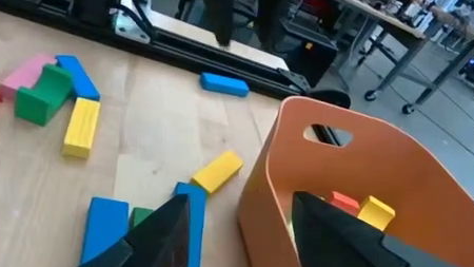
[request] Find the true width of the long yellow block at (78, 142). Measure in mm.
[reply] 23
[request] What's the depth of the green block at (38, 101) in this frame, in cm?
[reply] 30.2
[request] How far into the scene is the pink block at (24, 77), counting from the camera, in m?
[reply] 0.331
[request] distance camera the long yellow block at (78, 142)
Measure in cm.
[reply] 30.0
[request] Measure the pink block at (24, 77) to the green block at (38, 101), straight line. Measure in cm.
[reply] 4.8
